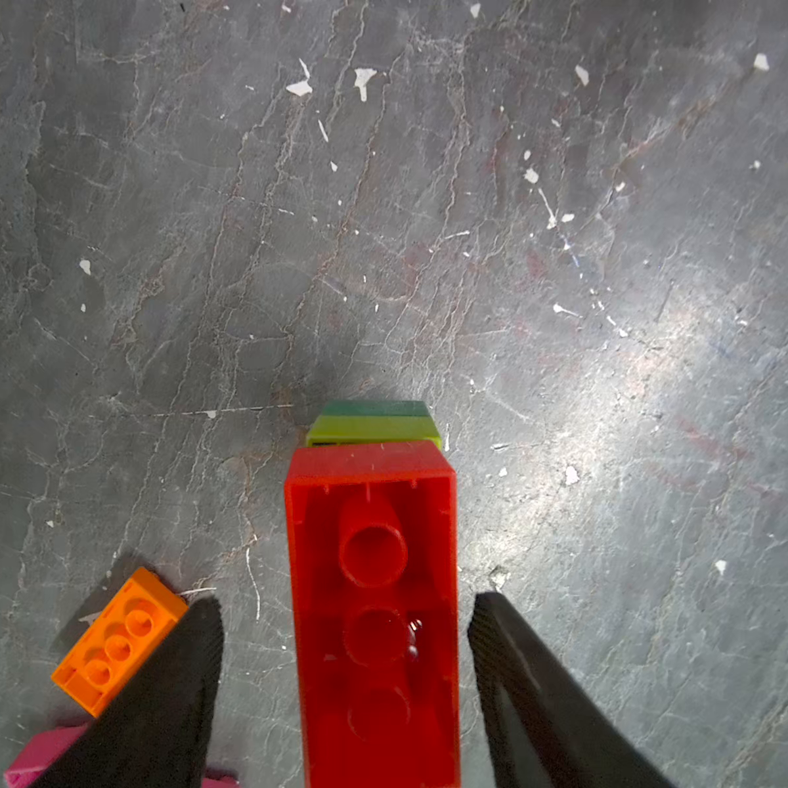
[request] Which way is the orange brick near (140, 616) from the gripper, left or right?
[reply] Left.
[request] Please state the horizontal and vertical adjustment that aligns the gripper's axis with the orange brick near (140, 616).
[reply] The gripper should go 9.3 cm to the left and 9.0 cm down.
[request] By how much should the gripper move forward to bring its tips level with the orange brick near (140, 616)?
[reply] Still 6.8 cm.
